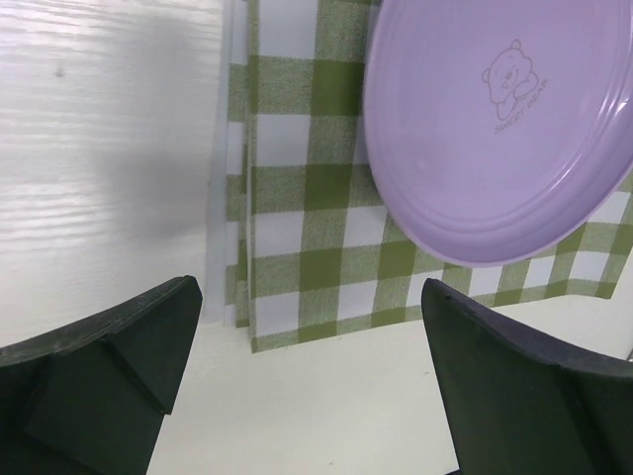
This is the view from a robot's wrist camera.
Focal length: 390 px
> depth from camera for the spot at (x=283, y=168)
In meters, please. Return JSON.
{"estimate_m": 0.187}
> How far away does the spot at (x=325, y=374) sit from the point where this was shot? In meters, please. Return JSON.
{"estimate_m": 0.259}
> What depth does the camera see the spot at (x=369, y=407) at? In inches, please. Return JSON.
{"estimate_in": 11.4}
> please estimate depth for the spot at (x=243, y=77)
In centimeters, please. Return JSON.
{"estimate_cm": 16.6}
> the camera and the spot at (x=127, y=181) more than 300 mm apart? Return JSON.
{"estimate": false}
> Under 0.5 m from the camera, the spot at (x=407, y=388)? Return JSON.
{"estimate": true}
